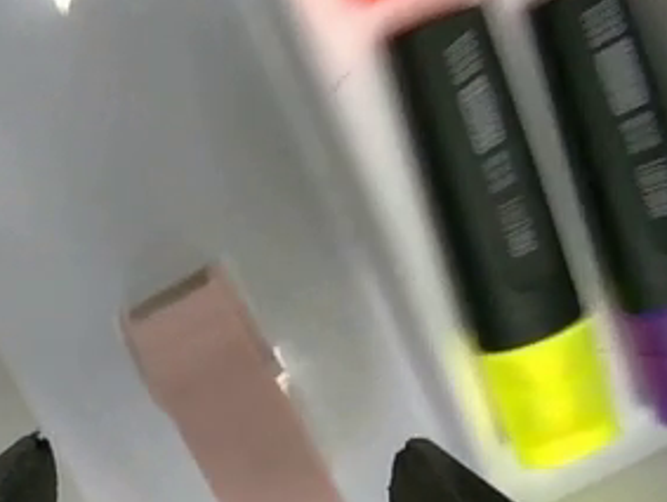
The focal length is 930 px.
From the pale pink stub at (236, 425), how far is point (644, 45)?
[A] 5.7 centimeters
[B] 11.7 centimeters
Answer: [B] 11.7 centimeters
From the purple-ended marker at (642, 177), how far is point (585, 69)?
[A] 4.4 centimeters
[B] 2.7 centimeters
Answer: [B] 2.7 centimeters
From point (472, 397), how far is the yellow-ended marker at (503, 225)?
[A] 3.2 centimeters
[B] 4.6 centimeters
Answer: [B] 4.6 centimeters
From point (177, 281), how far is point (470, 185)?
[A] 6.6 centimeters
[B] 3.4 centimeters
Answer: [A] 6.6 centimeters
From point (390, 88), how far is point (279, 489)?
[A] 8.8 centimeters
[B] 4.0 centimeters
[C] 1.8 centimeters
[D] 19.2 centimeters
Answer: [A] 8.8 centimeters
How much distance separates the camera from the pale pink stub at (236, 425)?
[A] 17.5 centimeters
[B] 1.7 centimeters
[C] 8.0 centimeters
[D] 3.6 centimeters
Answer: [A] 17.5 centimeters
